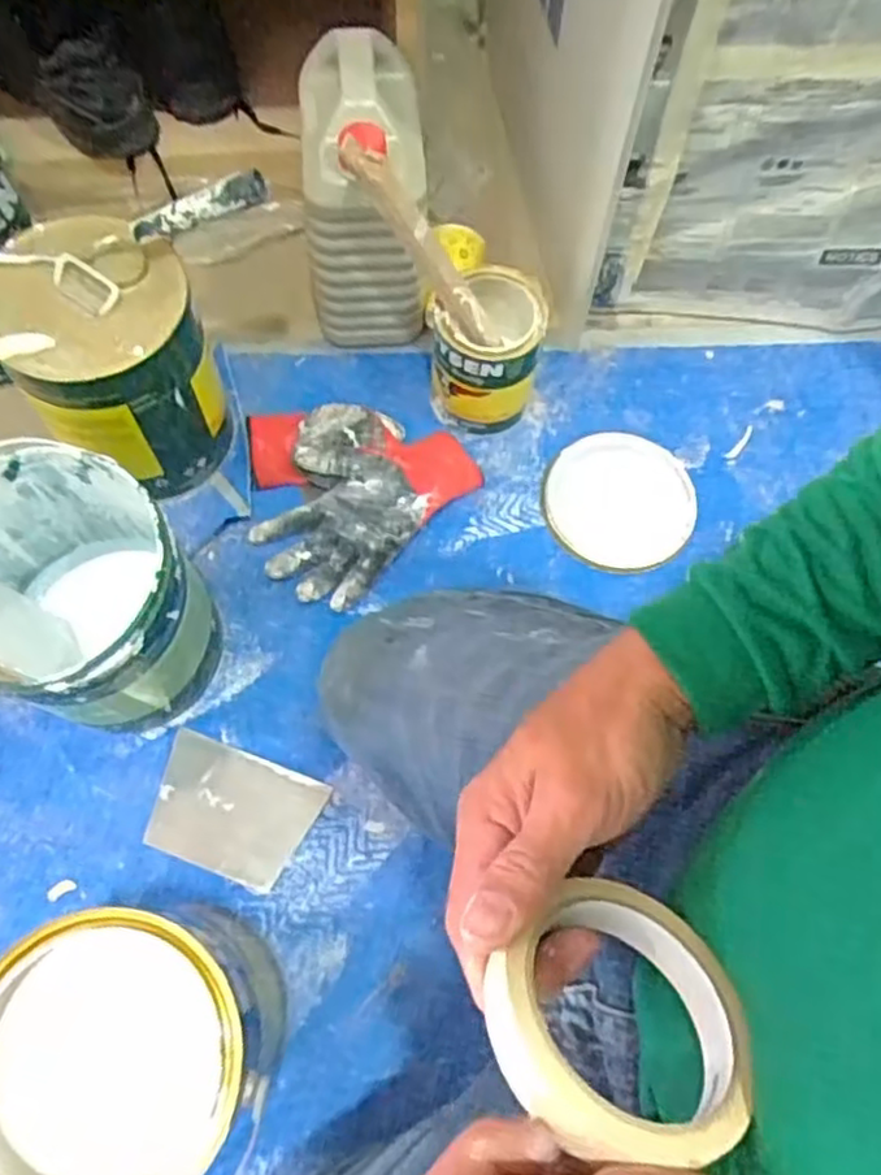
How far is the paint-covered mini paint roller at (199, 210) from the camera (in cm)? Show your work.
Endpoints: (131, 232), (266, 182)
Actual size ≈ 10.9 cm
Size in pixels = √((266 - 131)² + (232 - 182)²) = 144 px
Focal length ≈ 820 px
Depth = focal length × actual size / size in pixels = 820 × 10.9 / 144 = 62.1 cm
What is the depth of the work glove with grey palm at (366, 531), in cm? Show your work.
Endpoints: (279, 580), (437, 433)
Actual size ≈ 20.8 cm
Size in pixels = √((437 - 279)² + (580 - 433)²) = 216 px
Depth = focal length × actual size / size in pixels = 820 × 20.8 / 216 = 79.0 cm
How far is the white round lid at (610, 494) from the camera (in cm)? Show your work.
Endpoints: (541, 502), (697, 502)
Actual size ≈ 15.7 cm
Size in pixels = 697 - 541 = 156 px
Depth = focal length × actual size / size in pixels = 820 × 15.7 / 156 = 82.5 cm
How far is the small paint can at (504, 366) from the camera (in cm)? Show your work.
Endpoints: (487, 265), (487, 432)
Actual size ≈ 16.3 cm
Size in pixels = 432 - 265 = 167 px
Depth = focal length × actual size / size in pixels = 820 × 16.3 / 167 = 80.0 cm
